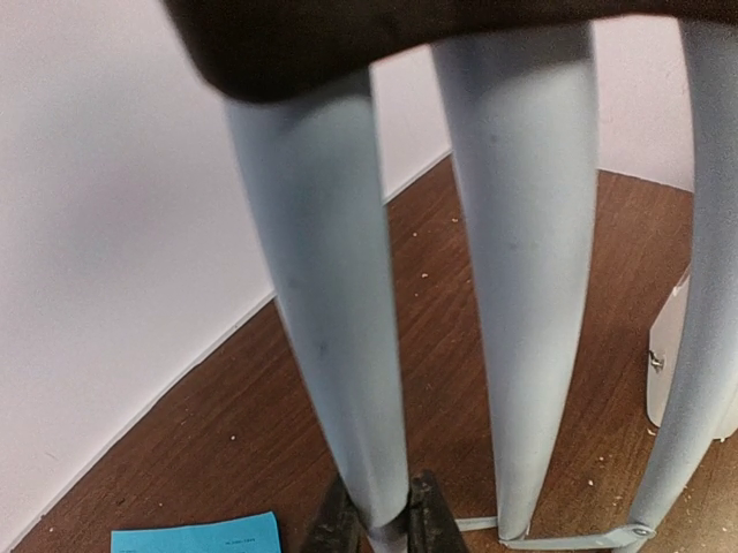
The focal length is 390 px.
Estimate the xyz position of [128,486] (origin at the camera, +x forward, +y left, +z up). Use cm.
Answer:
(33.6, 28.2, -22.4)

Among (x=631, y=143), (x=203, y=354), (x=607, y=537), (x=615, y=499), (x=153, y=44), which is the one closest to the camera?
(x=607, y=537)

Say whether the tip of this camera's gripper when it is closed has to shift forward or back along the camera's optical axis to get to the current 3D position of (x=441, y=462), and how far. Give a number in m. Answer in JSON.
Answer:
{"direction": "forward", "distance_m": 0.195}

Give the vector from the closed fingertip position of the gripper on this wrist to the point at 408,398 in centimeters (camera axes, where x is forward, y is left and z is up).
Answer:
(25.0, -2.6, -4.7)

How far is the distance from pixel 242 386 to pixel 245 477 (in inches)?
4.44

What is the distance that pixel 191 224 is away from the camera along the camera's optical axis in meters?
0.424

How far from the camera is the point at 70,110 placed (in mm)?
284

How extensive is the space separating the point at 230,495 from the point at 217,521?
0.028 meters

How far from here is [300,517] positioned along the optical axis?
28.0cm

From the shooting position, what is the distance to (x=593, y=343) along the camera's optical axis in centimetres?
32.2

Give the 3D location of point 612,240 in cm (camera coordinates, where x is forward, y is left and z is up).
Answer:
(40.8, -28.2, 5.8)

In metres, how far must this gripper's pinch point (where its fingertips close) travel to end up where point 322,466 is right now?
0.248

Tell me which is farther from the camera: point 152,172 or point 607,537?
point 152,172

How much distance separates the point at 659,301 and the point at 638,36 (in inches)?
15.31

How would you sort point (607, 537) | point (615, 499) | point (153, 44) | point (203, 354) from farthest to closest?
point (203, 354) > point (153, 44) > point (615, 499) > point (607, 537)

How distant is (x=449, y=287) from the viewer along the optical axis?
0.431 metres

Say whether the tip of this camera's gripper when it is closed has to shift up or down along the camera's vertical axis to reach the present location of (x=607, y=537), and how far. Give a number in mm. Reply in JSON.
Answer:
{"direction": "down", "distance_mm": 120}

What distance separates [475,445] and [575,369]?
0.113 m

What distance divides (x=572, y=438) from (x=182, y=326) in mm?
450

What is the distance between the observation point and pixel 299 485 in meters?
0.304

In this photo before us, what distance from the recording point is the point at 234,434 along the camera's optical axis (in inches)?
14.17

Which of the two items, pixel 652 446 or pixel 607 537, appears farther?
pixel 652 446

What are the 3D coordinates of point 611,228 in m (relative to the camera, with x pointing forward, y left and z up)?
(0.423, -0.291, 0.074)

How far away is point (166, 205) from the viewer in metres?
0.396

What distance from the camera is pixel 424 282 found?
448 millimetres

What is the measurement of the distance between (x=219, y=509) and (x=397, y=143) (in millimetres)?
579

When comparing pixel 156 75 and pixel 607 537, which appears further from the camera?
pixel 156 75
